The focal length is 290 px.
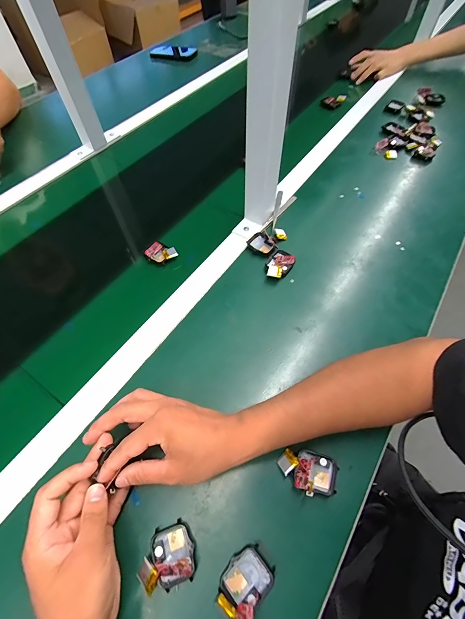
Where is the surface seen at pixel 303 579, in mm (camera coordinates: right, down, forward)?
(67, 254, 271)

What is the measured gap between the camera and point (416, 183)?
0.55 metres

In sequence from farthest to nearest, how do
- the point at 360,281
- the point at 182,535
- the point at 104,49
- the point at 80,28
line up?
the point at 104,49 > the point at 80,28 > the point at 360,281 > the point at 182,535

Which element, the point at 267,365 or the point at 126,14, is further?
the point at 126,14

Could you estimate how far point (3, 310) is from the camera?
2.949ft

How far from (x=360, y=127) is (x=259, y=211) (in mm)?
335

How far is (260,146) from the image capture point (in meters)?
0.40

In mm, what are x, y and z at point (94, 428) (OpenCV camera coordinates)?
(-138, 119, 289)

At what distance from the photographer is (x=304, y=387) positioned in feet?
1.00

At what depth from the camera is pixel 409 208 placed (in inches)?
20.54

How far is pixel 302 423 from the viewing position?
28.4 cm

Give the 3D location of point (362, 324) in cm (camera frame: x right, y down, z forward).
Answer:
(18.6, 2.1, 41.3)

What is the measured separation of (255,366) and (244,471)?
0.12 m

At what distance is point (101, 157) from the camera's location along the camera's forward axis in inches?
26.00

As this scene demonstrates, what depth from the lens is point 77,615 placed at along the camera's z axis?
21.0cm

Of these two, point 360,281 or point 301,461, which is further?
point 360,281

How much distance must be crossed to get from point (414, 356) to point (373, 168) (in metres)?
0.44

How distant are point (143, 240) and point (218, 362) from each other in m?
0.63

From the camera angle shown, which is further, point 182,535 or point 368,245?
point 368,245

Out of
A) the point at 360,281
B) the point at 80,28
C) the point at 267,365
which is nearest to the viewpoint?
the point at 267,365

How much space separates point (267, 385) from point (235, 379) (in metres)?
0.04

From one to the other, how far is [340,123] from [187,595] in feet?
3.67

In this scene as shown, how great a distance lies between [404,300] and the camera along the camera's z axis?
16.62 inches
